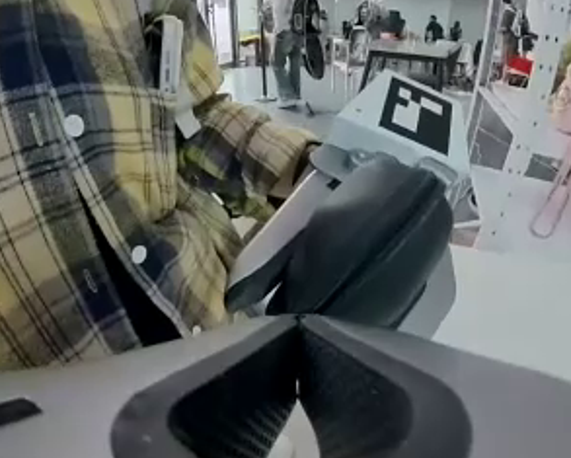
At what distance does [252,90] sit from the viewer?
359.6 centimetres

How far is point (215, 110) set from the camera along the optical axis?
0.336m

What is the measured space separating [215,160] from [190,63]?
0.117 metres

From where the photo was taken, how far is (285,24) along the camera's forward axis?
2467 mm

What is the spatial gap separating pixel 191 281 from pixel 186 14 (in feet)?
0.898

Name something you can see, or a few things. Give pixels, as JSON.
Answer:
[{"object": "case", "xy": [355, 240]}]

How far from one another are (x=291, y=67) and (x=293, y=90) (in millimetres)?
273

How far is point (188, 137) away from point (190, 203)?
8.4 cm

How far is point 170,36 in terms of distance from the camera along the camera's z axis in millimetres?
211

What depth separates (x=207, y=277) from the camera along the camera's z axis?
0.274 metres

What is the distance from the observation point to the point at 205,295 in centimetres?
26.8

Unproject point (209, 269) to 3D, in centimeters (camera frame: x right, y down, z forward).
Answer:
(-7.2, 4.0, 28.0)

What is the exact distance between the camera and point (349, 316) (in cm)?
10.9

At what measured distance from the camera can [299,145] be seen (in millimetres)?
311

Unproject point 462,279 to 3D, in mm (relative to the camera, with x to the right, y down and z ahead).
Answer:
(294, 94, 452)
